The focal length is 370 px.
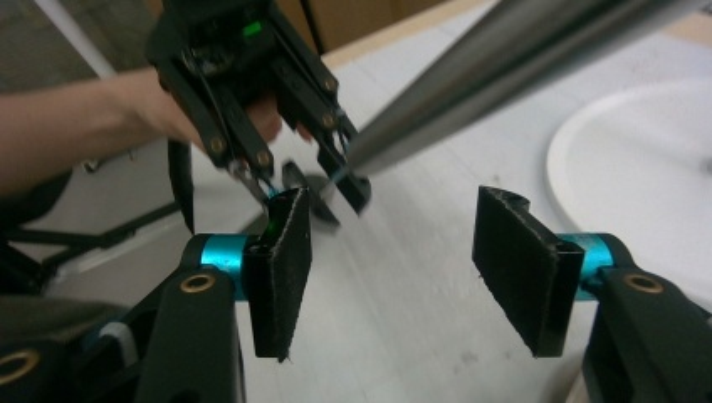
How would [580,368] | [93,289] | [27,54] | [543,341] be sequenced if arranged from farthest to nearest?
[27,54], [93,289], [580,368], [543,341]

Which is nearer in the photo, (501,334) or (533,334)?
(533,334)

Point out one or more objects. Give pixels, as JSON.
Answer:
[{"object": "handle", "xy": [519, 68]}]

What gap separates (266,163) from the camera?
0.178 meters

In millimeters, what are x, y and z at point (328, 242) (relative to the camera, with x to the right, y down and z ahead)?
(-23, 34, 296)

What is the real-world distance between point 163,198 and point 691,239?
5.492 ft

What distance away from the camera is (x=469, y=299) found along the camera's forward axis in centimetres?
23.3

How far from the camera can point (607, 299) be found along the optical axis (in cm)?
6.4

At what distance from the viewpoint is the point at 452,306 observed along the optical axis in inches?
9.14

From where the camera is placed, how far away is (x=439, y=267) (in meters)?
0.254

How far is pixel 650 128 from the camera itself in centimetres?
27.3

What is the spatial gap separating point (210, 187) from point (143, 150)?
1811mm

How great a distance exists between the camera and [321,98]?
200 millimetres

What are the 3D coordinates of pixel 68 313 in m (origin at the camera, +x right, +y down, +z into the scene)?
(-0.334, 0.131, 0.419)

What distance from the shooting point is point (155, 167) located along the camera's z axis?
1755 mm

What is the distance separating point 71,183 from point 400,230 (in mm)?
2217

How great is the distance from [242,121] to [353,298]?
141 mm

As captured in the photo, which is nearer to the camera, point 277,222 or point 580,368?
point 277,222
